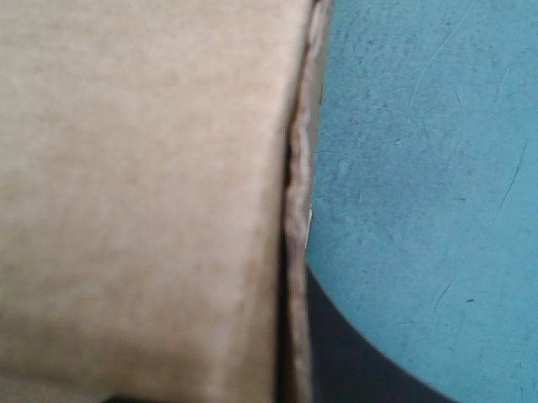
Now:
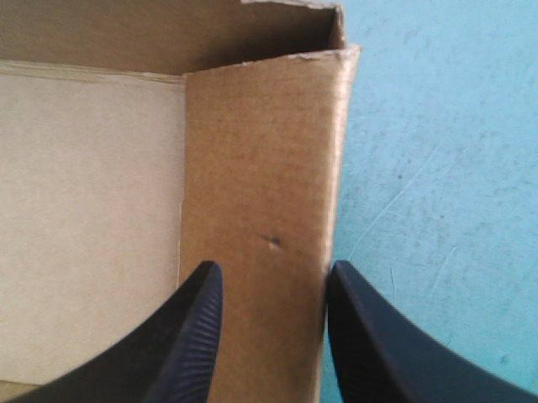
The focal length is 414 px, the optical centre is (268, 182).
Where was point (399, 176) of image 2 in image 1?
[448, 23]
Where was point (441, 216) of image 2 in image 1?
[490, 47]
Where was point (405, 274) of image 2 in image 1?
[469, 93]
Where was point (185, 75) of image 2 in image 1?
out of view
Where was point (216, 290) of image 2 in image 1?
on the gripper
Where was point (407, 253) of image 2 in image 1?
[467, 77]
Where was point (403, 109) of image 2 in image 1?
out of view
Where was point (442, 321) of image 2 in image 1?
[513, 128]
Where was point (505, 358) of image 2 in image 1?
out of view
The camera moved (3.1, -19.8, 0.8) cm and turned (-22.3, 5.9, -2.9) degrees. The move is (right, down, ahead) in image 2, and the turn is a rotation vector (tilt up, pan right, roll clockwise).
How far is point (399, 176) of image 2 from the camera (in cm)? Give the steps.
Match in image 1: (448, 23)
Lens distortion: small
Without the rotation = (448, 23) rotated by (22.3, -5.9, 2.9) degrees = (453, -182)
Shift in y = -182 - 176 = -358 px
Pixels from centre = -182 - 182 = -364 px
Depth = (focal length * move down - pixels from centre * move ahead) / shift = (414 * (-19.8) - (-364) * 0.8) / (-358) = (-8197.2 - (-291.2)) / (-358) = -7906 / (-358) = 22.1 cm
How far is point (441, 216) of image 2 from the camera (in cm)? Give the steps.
Match in image 1: (490, 47)
Lens distortion: small
Without the rotation = (490, 47) rotated by (22.3, -5.9, 2.9) degrees = (493, -140)
Shift in y = -140 - 216 = -356 px
Pixels from centre = -140 - 182 = -322 px
Depth = (focal length * move down - pixels from centre * move ahead) / shift = (414 * (-19.8) - (-322) * 0.8) / (-356) = (-8197.2 - (-257.6)) / (-356) = -7939.6 / (-356) = 22.3 cm
